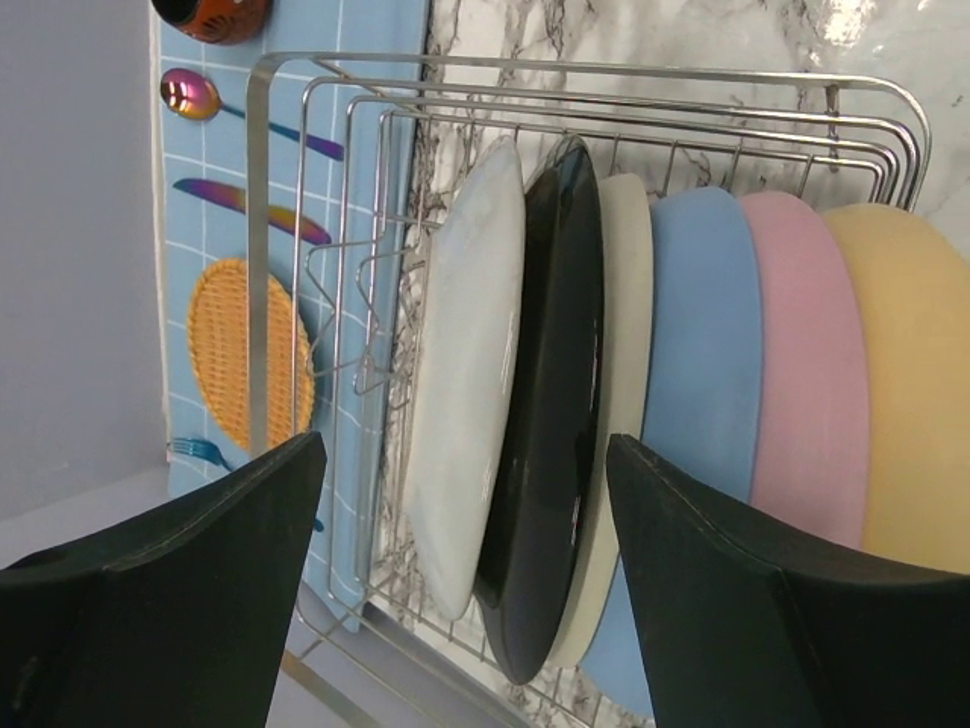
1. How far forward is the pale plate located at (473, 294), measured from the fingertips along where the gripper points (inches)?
2.5 inches or so.
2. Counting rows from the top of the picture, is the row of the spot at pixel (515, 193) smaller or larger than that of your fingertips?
The row number is smaller for the spot at pixel (515, 193).
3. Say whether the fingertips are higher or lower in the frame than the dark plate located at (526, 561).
The fingertips are higher in the frame.
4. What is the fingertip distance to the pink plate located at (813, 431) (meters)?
The fingertips are 0.083 meters from the pink plate located at (813, 431).
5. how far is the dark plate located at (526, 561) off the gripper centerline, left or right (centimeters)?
For the dark plate located at (526, 561): 1.8 centimeters right.
